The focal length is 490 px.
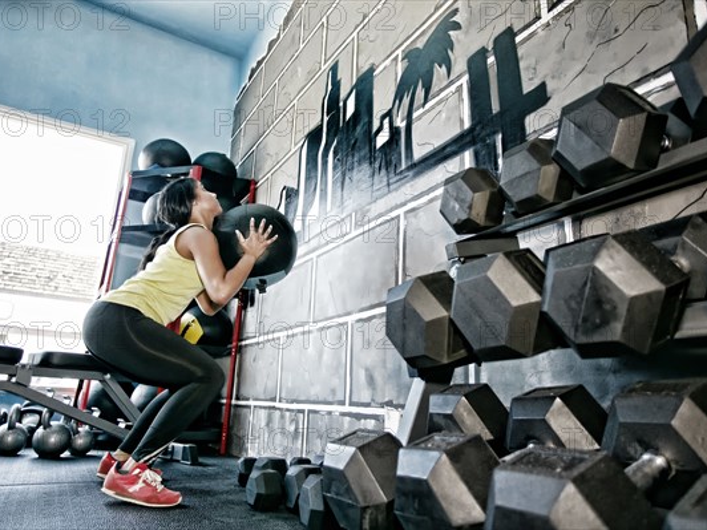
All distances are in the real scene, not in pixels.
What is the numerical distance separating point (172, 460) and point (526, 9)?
6.76 ft

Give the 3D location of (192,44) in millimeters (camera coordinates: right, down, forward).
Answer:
(-1279, -1746, 3837)

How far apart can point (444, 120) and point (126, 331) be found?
1.02 m

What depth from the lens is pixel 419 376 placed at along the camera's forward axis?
2.79ft

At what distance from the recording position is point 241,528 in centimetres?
96

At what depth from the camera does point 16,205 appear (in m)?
3.00

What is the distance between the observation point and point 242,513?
109 centimetres

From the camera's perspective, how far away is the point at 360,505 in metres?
0.70

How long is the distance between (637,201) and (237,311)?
2173 mm

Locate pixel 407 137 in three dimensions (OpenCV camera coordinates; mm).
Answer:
(160, -381, 1460)

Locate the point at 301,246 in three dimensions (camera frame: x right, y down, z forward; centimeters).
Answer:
(-22, -8, 205)

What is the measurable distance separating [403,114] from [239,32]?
269cm

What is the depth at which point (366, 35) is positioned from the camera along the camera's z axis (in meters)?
1.84

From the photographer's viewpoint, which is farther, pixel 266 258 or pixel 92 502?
pixel 266 258

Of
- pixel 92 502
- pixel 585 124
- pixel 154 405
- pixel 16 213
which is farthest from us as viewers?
pixel 16 213

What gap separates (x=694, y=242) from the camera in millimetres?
611

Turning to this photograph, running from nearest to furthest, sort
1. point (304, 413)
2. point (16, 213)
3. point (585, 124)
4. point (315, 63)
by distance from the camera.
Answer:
point (585, 124) < point (304, 413) < point (315, 63) < point (16, 213)

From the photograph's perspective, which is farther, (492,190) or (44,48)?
(44,48)

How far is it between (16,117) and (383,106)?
2729mm

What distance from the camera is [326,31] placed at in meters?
2.22

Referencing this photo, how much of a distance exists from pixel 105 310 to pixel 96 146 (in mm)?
2573

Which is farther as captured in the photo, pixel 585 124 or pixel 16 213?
pixel 16 213

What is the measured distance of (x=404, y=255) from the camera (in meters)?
1.37
